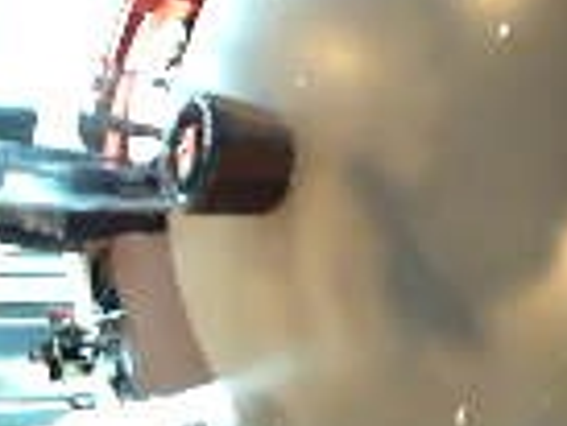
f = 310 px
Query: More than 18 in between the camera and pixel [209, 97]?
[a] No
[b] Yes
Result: [a] No
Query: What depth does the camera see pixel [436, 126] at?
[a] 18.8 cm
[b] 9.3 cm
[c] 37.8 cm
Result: [a] 18.8 cm
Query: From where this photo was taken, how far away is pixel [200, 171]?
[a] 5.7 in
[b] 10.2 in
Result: [b] 10.2 in
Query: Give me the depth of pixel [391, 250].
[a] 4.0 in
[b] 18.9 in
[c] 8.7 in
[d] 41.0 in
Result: [c] 8.7 in
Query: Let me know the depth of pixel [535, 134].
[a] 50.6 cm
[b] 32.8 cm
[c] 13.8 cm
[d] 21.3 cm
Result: [c] 13.8 cm
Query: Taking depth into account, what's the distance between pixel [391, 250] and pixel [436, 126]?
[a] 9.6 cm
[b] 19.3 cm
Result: [a] 9.6 cm
